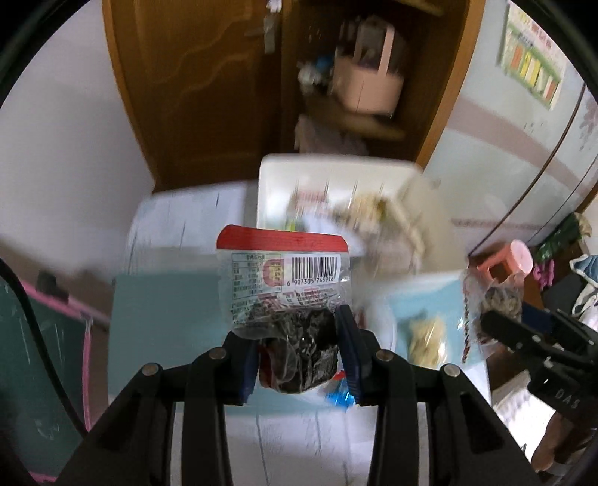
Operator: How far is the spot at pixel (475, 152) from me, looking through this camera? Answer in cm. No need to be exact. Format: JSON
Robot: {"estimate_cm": 52}
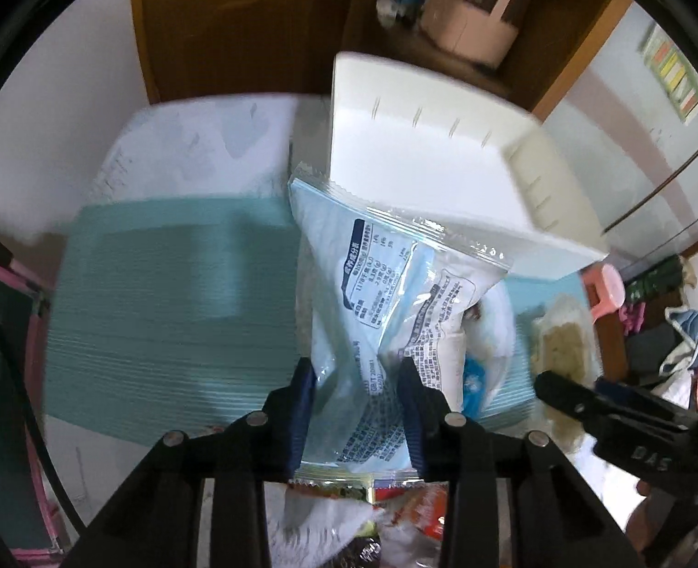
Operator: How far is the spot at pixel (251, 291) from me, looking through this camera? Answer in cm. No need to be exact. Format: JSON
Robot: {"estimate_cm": 22}
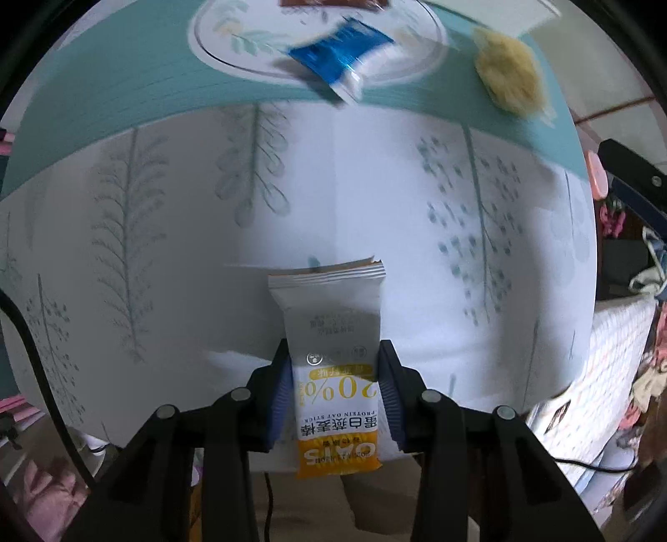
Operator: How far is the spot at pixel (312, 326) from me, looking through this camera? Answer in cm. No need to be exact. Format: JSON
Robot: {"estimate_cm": 10}
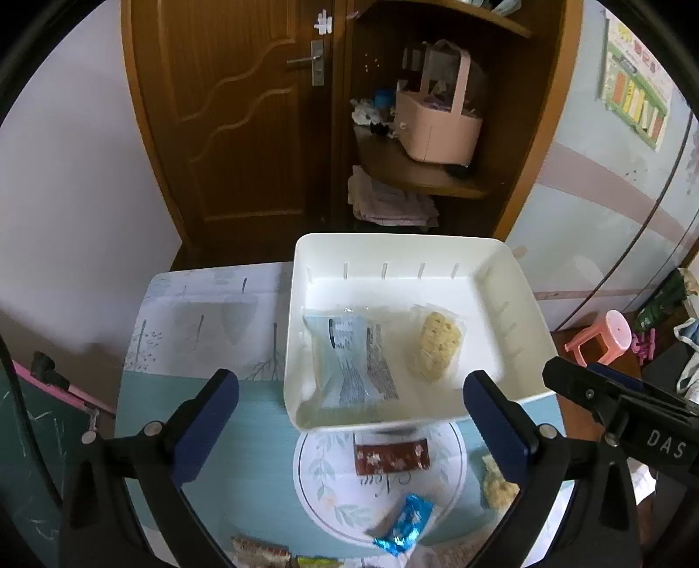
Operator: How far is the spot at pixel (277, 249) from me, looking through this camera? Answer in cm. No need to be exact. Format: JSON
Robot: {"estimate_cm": 134}
